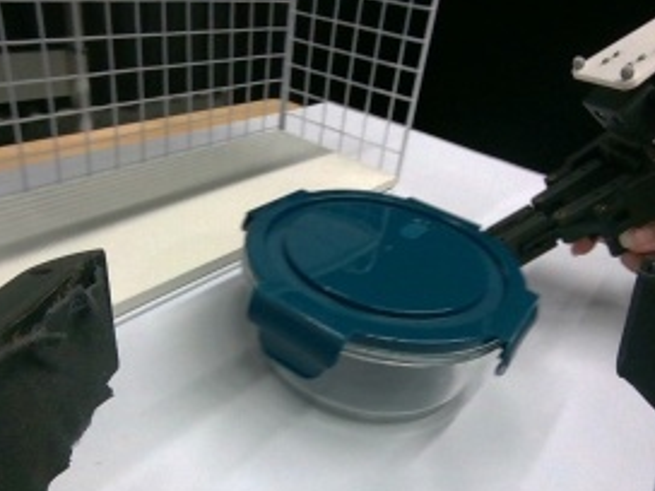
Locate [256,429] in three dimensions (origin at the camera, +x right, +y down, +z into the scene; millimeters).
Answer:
(-34, 88, 248)

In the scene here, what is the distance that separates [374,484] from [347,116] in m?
0.556

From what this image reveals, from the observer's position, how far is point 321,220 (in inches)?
11.68

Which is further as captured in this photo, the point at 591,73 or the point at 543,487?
the point at 591,73

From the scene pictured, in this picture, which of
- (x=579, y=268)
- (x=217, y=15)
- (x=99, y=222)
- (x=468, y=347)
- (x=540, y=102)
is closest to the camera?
(x=468, y=347)

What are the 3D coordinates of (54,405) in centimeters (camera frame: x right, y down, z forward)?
(-3.8, 2.2, 7.1)

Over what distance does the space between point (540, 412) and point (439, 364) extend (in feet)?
0.330

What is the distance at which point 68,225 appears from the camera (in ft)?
1.157

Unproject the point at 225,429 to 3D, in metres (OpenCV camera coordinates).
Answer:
(-0.049, 0.088, 0.245)

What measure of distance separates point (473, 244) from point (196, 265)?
17.2 cm

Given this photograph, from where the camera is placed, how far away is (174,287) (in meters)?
0.325

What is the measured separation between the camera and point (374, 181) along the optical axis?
502mm

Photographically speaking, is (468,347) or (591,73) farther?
(591,73)

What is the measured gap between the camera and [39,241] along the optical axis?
13.02 inches

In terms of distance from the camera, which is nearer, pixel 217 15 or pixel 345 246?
pixel 345 246

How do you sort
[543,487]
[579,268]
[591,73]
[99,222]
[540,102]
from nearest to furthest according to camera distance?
[543,487] < [591,73] < [99,222] < [579,268] < [540,102]

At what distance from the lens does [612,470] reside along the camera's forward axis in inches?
10.18

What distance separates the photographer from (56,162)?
0.412m

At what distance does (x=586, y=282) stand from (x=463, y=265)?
0.202m

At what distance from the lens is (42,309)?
7.0 cm

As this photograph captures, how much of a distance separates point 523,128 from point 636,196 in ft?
1.643

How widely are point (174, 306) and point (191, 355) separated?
4.5 cm

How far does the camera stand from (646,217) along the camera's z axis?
0.293 metres
